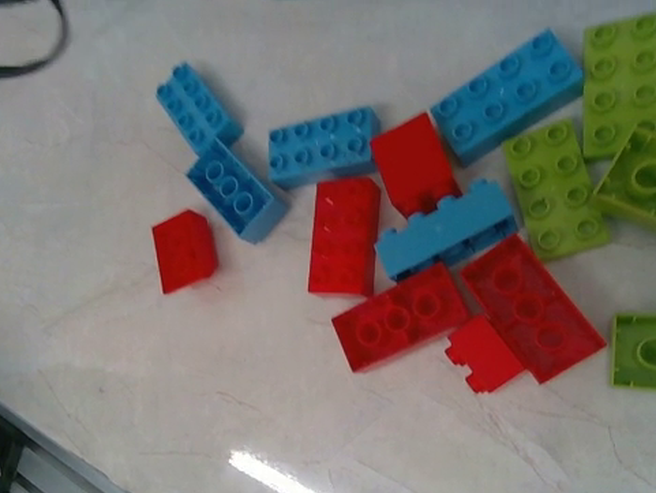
Is the small red studded plastic block at (540, 325) more than 60 mm wide? Write 1 for yes and 0 for no.

0

To sit in the horizontal centre of the image, should the small red studded plastic block at (540, 325) move right or left?

left

